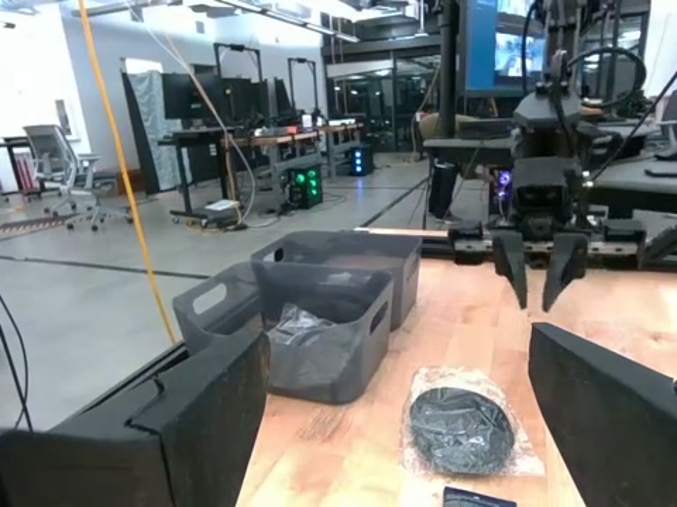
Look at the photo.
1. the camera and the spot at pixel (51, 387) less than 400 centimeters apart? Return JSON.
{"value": true}
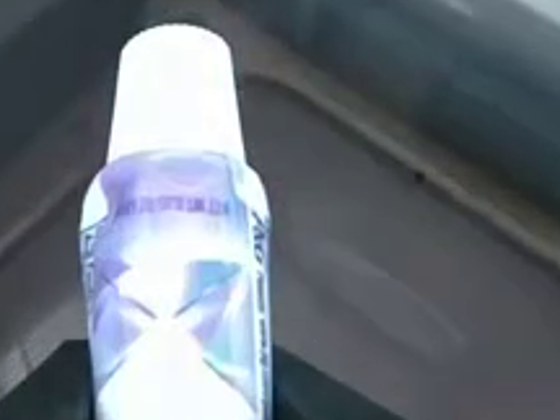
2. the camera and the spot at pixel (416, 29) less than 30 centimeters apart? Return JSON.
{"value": true}
